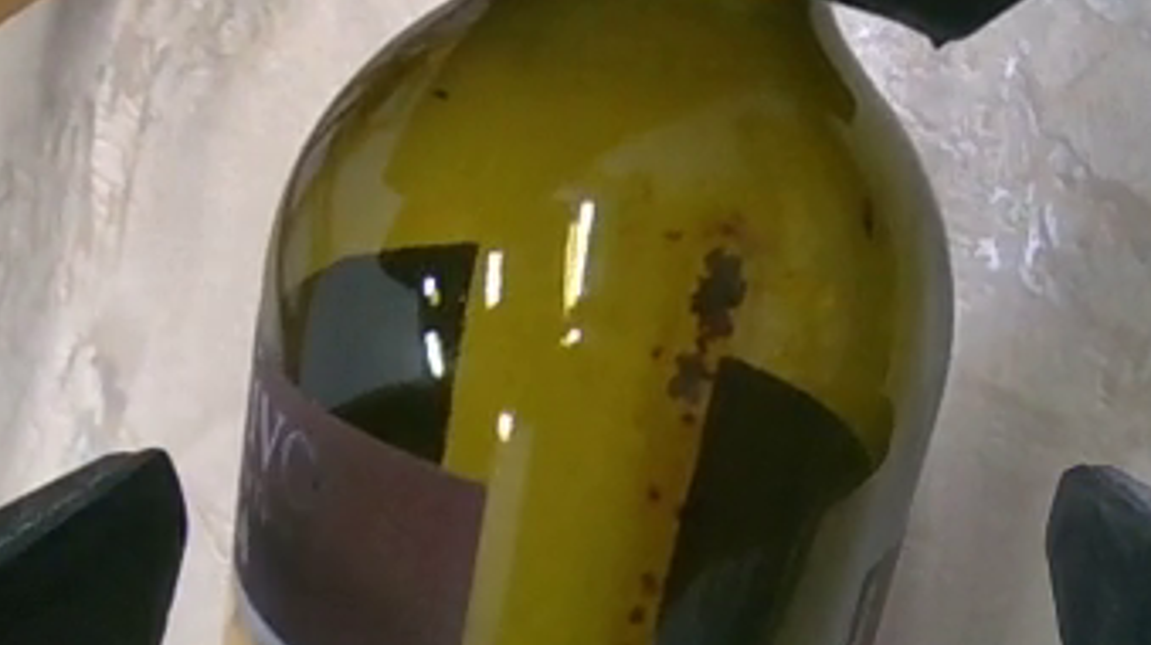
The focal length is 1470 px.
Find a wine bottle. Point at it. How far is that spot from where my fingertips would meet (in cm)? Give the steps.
Where the fingertips would meet: at (611, 496), depth ≈ 14.8 cm
Wine bottle: at (609, 300), depth ≈ 12.8 cm
Ahead = object depth − fingertip depth = 12.8 − 14.8 = -2.0 cm
Right of the fingertips ≈ 0.1 cm
Down from the fingertips ≈ -2.0 cm
Straight-line distance = √(ahead² + right² + down²) = √((-2.0)² + 0.1² + (-2.0)²) = 2.8 cm
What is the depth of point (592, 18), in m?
0.136
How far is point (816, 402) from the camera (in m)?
0.134
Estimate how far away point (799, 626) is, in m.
0.141
